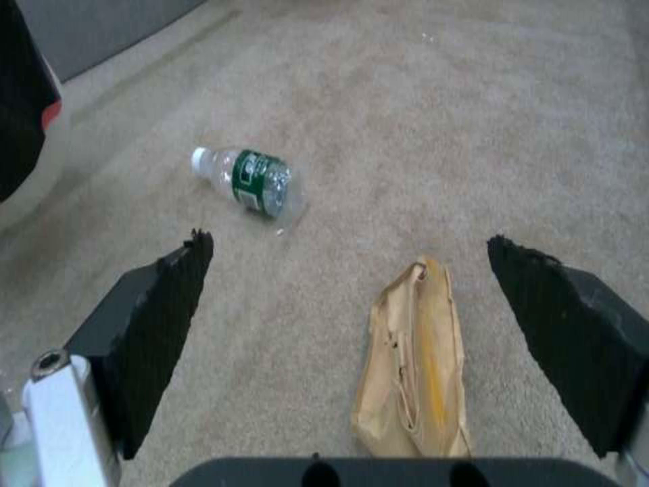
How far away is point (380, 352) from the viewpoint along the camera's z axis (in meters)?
0.306

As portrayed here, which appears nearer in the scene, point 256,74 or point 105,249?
point 105,249

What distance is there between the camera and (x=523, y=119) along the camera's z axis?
1.884 feet

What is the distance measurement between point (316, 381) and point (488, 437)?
16.0cm

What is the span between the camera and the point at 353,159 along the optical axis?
0.532m

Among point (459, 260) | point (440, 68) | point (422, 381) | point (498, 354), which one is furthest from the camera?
point (440, 68)

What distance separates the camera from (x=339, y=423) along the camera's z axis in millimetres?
304

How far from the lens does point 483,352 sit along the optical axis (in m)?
0.336

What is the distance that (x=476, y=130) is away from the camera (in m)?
0.563

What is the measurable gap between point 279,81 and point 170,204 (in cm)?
32.8

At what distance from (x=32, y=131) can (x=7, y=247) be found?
0.244 m

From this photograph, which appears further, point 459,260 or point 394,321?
point 459,260

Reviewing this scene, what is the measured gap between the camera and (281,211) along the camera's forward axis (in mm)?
460

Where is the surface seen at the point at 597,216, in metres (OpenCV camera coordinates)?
(0.362, -0.029, 0.435)

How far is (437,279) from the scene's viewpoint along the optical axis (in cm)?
34.5

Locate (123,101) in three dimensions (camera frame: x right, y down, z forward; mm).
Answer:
(-423, -225, 683)

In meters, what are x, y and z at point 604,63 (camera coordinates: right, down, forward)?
(0.573, -0.281, 0.676)

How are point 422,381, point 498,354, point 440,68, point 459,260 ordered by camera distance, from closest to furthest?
point 422,381, point 498,354, point 459,260, point 440,68

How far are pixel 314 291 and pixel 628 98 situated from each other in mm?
647

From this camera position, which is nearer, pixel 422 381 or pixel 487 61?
pixel 422 381

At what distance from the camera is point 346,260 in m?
0.413

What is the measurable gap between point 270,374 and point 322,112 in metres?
0.407

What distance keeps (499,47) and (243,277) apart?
2.316 feet
